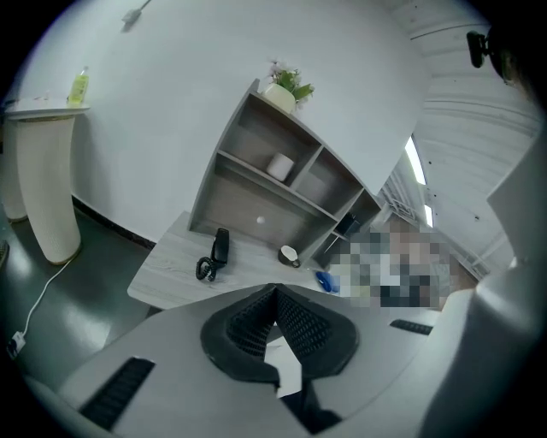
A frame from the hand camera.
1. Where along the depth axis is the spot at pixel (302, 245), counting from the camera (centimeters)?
78.0 cm.
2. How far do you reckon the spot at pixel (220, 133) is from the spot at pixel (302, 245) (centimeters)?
73.3 cm.
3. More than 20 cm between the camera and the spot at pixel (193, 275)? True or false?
True.
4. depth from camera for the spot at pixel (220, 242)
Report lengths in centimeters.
44.6 cm.
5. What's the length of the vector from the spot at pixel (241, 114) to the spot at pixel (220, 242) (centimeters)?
48.4 cm.
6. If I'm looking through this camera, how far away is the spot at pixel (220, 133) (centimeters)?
45.3 cm.
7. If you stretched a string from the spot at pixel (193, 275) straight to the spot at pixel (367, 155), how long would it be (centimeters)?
101.6 cm.
